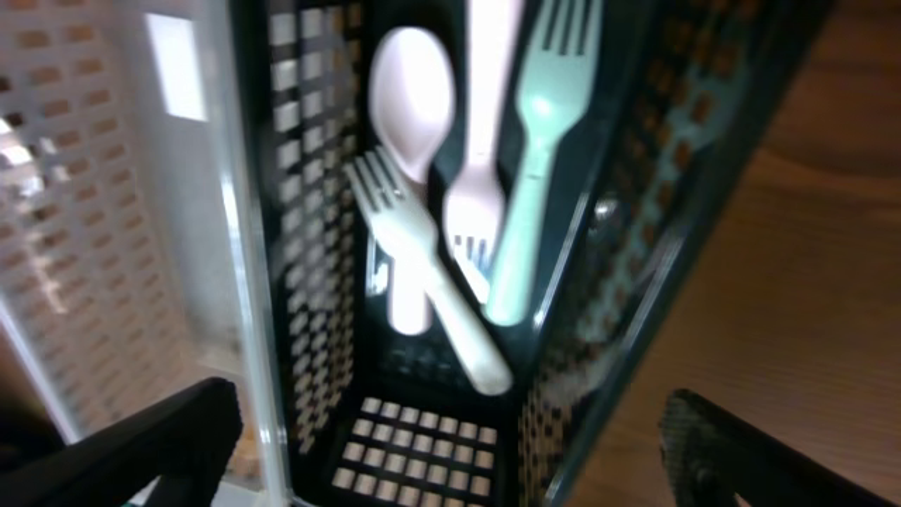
true width of the white handle at pixel (486, 368) (cm) = 1.8
the white spoon at pixel (411, 82) → the fork at pixel (396, 216) length (cm) = 5.7
